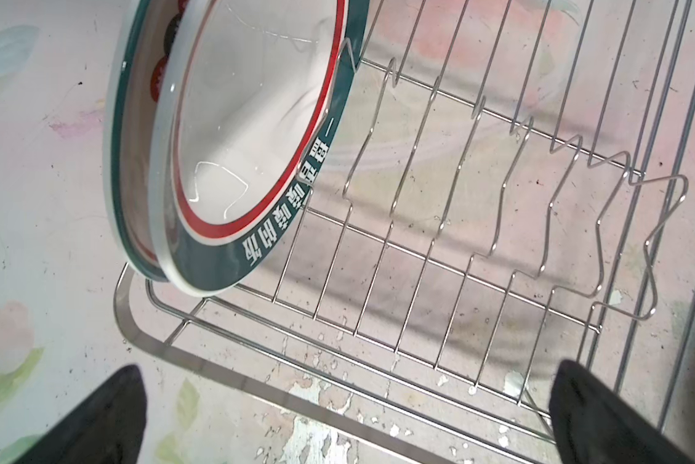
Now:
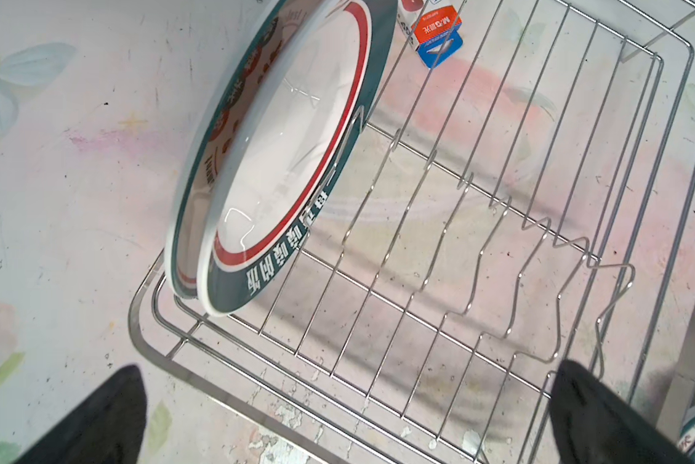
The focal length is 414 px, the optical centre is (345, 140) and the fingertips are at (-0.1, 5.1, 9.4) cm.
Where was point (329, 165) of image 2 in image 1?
[324, 113]
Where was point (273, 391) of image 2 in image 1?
[290, 363]
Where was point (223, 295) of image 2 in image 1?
[200, 274]
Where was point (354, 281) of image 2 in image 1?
[367, 234]
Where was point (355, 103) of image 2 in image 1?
[343, 38]
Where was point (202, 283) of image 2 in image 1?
[164, 268]
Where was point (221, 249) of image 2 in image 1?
[199, 222]
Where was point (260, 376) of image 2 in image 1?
[277, 347]
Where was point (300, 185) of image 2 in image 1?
[295, 139]
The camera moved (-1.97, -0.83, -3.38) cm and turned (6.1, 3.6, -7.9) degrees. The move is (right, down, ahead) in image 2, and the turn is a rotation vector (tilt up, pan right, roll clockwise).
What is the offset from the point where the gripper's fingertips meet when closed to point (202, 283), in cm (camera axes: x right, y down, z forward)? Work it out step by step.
Match in image 1: (164, 268)
Lens distortion: small
With the camera's turn undone = (164, 268) rotated by (-6.1, -3.6, 7.9) degrees = (104, 293)
Parallax in x = 104 - 202 = -98 px
Pixels from centre = 104 - 345 = -241 px
Depth = (focal length × move right - pixels from centre × move ahead) / parallax = (414 × (-1.97) - (-241) × (-3.38)) / (-98) = (-815.58 - 814.58) / (-98) = -1630.16 / (-98) = 16.6 cm
Right of the camera ≈ -5.7 cm
Down from the camera ≈ 5.3 cm
From the fingertips = (right, down, depth) - fingertips = (-5.7, 5.3, 16.6) - (-0.1, 5.1, 9.4) = (-5.6, 0.2, 7.2) cm
Would closing now pinch that exact spot? no
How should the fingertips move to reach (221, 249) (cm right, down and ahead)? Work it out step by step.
Match in image 1: (199, 222)
Lens distortion: small
With the camera's turn undone = (199, 222) rotated by (-6.1, -3.6, 7.9) degrees = (151, 248)
Parallax in x = 151 - 221 = -70 px
Pixels from centre = 151 - 345 = -194 px
Depth = (focal length × move right - pixels from centre × move ahead) / parallax = (414 × (-1.97) - (-194) × (-3.38)) / (-70) = (-815.58 - 655.72) / (-70) = -1471.3 / (-70) = 21.0 cm
Right of the camera ≈ -6.3 cm
Down from the camera ≈ 5.1 cm
From the fingertips = (right, down, depth) - fingertips = (-6.3, 5.1, 21.0) - (-0.1, 5.1, 9.4) = (-6.2, 0.0, 11.6) cm
Would closing now pinch that exact spot? no
